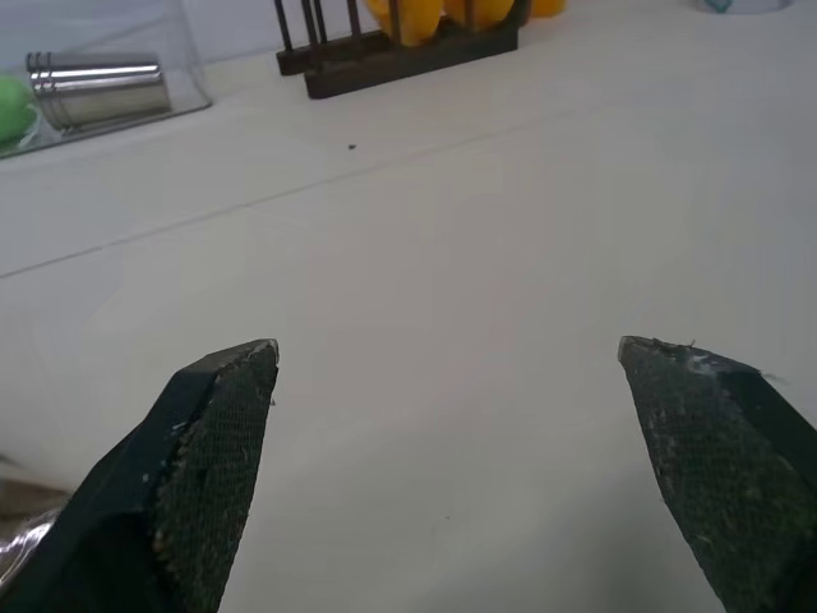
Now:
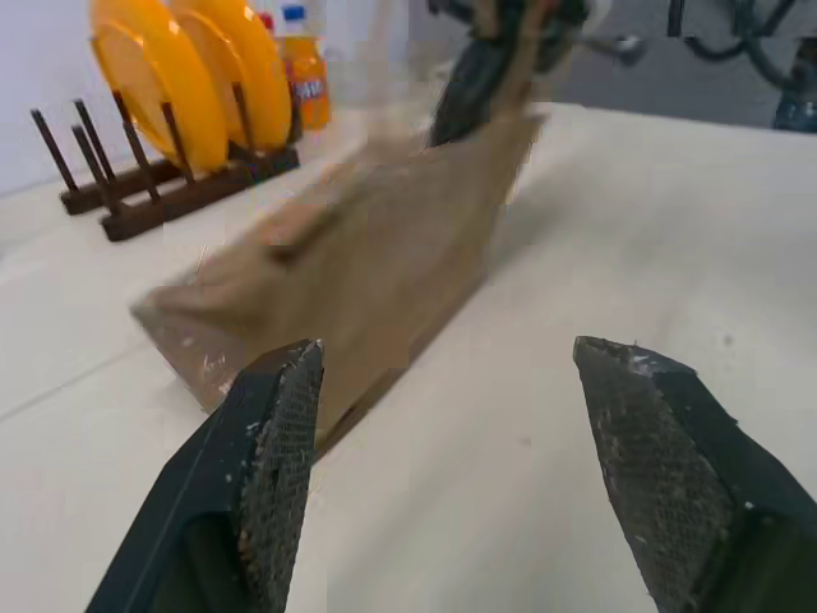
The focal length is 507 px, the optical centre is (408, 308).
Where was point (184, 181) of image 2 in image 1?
[394, 51]
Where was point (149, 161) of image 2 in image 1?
[363, 31]
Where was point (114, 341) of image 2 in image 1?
[292, 179]
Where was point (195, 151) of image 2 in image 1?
[408, 15]
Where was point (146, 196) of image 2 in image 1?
[353, 61]
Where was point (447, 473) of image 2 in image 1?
hidden
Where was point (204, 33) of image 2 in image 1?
out of view
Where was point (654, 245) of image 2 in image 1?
out of view
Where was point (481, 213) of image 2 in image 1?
moved
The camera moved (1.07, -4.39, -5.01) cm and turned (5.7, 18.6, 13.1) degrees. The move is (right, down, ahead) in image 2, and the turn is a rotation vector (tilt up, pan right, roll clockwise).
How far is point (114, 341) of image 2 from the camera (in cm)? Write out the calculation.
Same point in image 1: (292, 179)
Lens distortion: small
Corrected for the turn = (292, 179) rotated by (-5.7, -18.6, -13.1) degrees = (77, 270)
Shift in y = 270 - 341 = -71 px
Pixels from centre = 270 - 308 = -38 px
Depth = (focal length * move down - pixels from centre * move ahead) / shift = (507 * (-4.39) - (-38) * (-5.01)) / (-71) = (-2225.73 - 190.38) / (-71) = -2416.11 / (-71) = 34.0 cm
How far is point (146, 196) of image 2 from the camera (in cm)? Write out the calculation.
Same point in image 1: (353, 61)
Lens distortion: small
Corrected for the turn = (353, 61) rotated by (-5.7, -18.6, -13.1) degrees = (126, 137)
Shift in y = 137 - 196 = -59 px
Pixels from centre = 137 - 308 = -171 px
Depth = (focal length * move down - pixels from centre * move ahead) / shift = (507 * (-4.39) - (-171) * (-5.01)) / (-59) = (-2225.73 - 856.71) / (-59) = -3082.44 / (-59) = 52.2 cm
